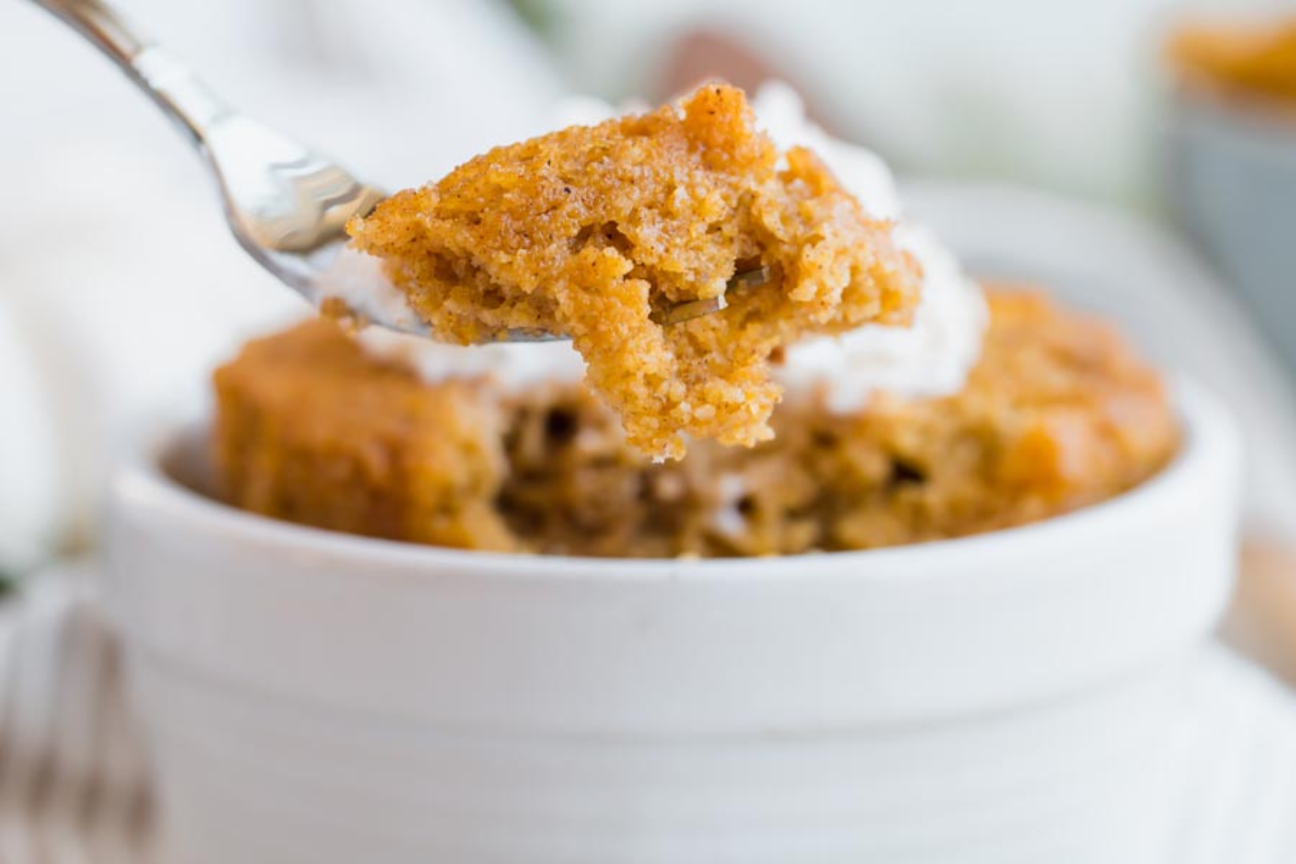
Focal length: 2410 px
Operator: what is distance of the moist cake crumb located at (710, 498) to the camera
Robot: The moist cake crumb located at (710, 498) sits about 7.5in away.
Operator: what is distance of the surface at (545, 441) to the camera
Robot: The surface at (545, 441) sits about 7.7in away.
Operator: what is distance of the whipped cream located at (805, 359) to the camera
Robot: The whipped cream located at (805, 359) sits about 7.5in away.
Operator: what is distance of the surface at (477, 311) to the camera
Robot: The surface at (477, 311) sits about 6.5in away.
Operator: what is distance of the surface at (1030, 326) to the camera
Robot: The surface at (1030, 326) sits about 8.5in away.
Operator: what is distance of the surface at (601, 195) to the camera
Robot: The surface at (601, 195) sits about 6.3in away.
